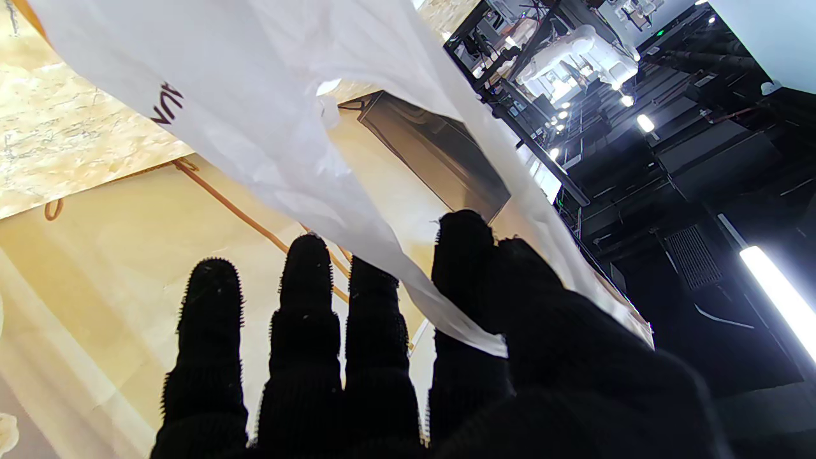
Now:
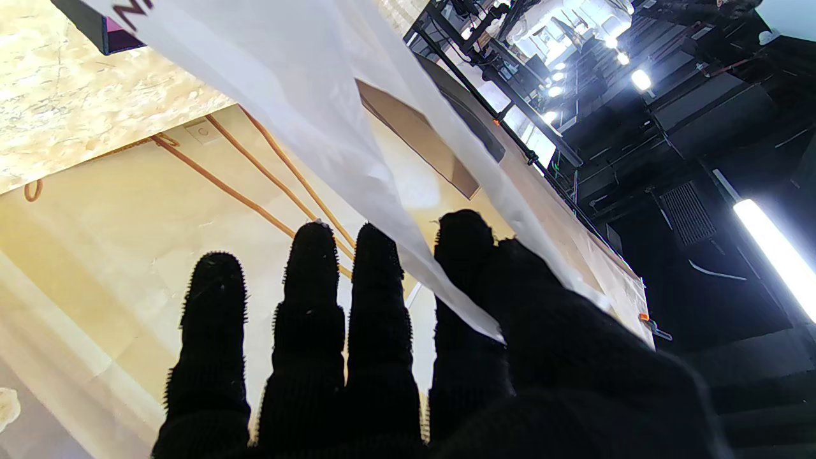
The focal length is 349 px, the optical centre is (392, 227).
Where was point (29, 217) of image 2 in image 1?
[47, 236]
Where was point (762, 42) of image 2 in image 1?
[764, 92]
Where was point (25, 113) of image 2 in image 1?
[56, 136]
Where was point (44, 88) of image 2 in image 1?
[79, 113]
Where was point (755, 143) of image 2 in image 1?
[759, 189]
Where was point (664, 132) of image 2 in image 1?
[668, 175]
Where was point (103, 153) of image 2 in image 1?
[125, 176]
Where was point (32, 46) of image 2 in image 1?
[72, 75]
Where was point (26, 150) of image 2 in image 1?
[52, 170]
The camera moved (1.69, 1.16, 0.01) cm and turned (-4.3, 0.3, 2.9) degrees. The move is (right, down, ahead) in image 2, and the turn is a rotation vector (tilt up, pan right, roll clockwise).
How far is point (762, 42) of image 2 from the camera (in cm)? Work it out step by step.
Match in image 1: (764, 92)
Lens distortion: too large to triangulate
Depth by eye: about 242.8 cm
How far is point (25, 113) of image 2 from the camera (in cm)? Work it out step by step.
Match in image 1: (56, 136)
Lens distortion: too large to triangulate
Depth by eye: about 30.6 cm
